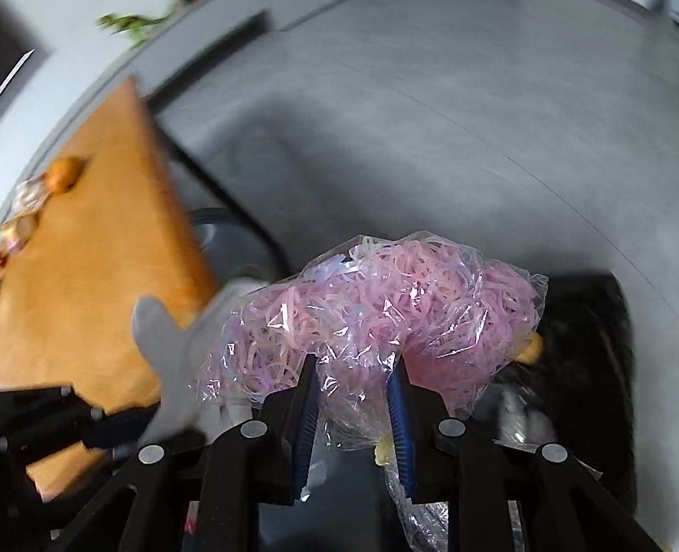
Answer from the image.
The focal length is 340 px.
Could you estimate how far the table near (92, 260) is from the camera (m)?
The depth is 0.292 m.
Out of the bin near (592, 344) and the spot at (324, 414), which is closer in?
The spot at (324, 414) sits closer.
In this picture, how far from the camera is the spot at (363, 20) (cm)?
About 110.2 cm.
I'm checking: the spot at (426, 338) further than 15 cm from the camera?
no
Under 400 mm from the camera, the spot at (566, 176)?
no
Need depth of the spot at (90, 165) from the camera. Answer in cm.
Maybe 40.5 cm.
